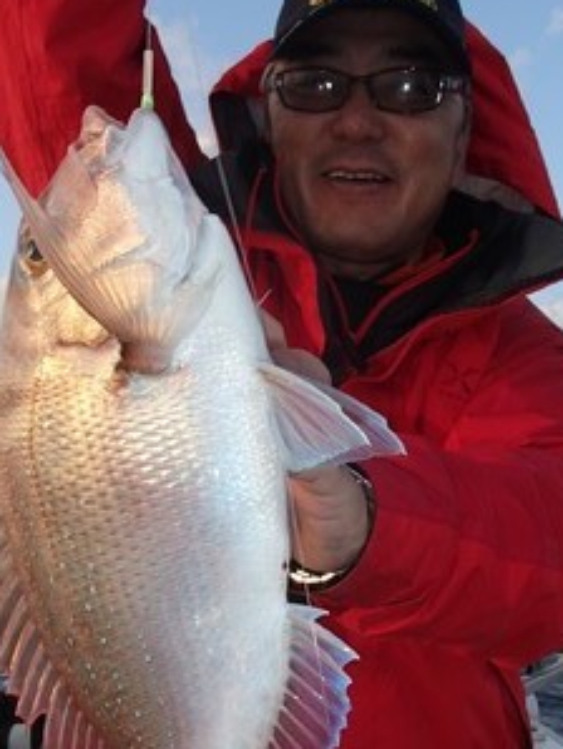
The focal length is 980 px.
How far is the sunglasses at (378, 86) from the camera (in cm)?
84.7
